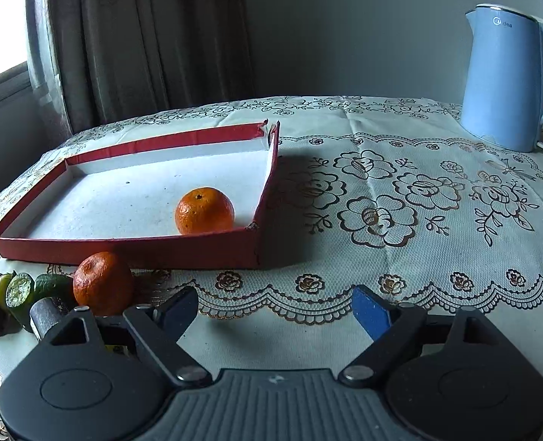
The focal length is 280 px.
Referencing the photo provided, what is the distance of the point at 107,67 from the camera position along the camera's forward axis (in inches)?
24.76

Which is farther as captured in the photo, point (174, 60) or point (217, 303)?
point (174, 60)

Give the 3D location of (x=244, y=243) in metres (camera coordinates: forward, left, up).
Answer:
(0.174, 0.017, -0.014)

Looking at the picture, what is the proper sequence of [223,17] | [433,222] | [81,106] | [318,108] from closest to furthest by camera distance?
[433,222] < [318,108] < [81,106] < [223,17]

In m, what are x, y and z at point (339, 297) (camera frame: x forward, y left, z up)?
(0.161, -0.040, -0.046)

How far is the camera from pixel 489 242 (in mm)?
179

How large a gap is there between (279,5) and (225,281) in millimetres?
1220

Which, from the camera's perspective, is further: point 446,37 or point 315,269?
point 446,37

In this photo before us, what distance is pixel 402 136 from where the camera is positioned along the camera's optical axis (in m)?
0.350

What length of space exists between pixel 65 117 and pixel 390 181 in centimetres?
82.4

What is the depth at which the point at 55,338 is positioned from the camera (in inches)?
2.48

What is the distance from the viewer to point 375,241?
0.197 meters

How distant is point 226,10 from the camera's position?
98.7 cm

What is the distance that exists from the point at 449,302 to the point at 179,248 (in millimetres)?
174

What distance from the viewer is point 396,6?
0.746m

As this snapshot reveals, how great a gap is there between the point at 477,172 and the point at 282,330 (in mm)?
287

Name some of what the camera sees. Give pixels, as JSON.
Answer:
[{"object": "pale blue electric kettle", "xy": [506, 80]}]

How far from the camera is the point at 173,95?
0.892 m
